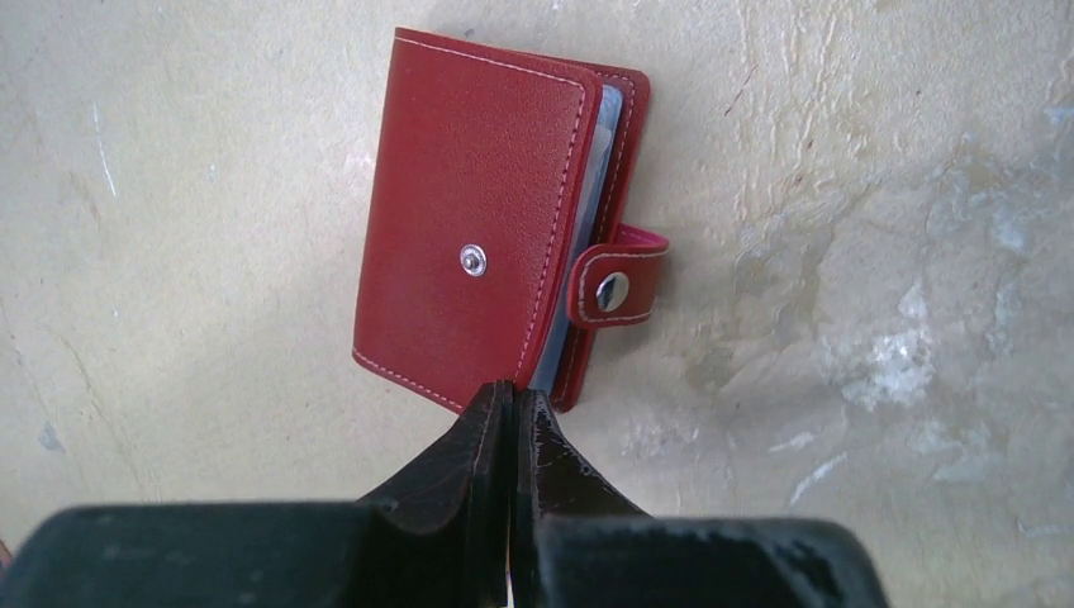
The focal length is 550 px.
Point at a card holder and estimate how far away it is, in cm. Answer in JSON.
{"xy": [490, 108], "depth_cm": 13.1}
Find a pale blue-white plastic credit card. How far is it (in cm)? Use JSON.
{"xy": [598, 158], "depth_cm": 13.2}
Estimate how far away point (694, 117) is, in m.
0.15
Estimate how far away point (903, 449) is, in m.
0.15
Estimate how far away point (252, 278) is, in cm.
21.1
